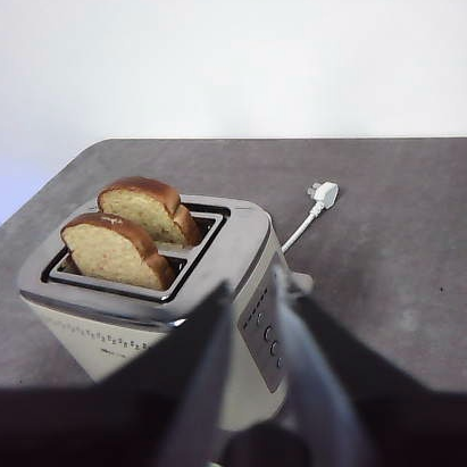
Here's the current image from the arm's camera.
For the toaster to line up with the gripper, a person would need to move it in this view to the right.
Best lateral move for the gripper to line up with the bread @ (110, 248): left.
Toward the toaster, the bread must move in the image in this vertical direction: down.
